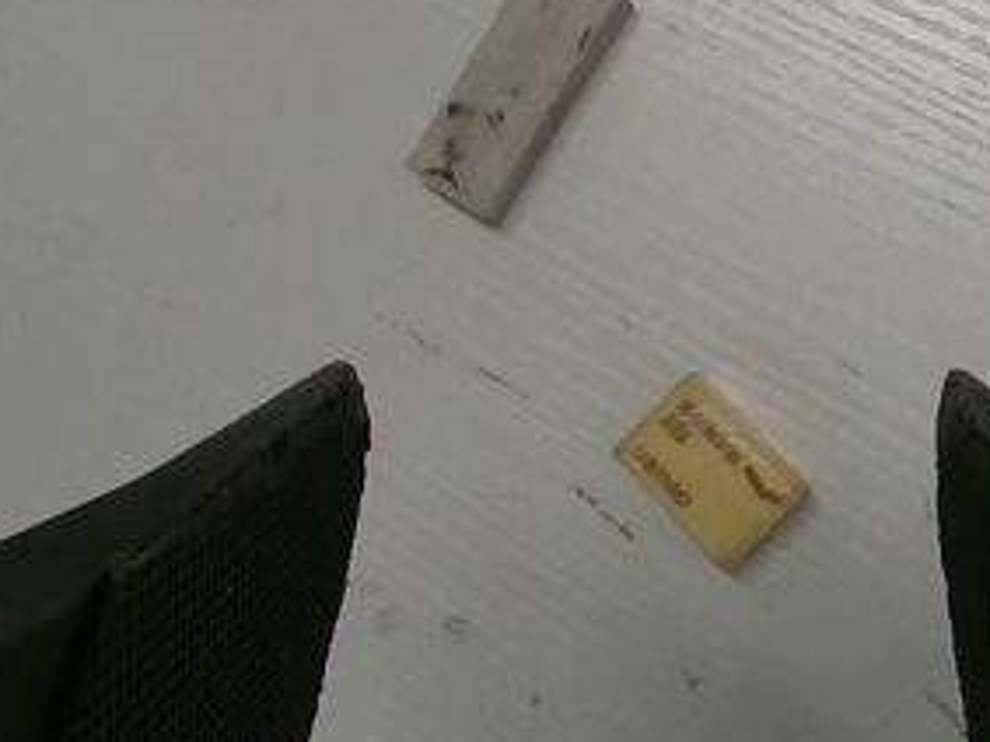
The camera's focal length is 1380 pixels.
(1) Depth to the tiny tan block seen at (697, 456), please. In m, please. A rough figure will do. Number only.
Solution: 0.26
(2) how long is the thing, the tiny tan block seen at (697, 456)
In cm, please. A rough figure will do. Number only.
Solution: 3
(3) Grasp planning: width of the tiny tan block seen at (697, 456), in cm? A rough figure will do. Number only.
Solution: 2
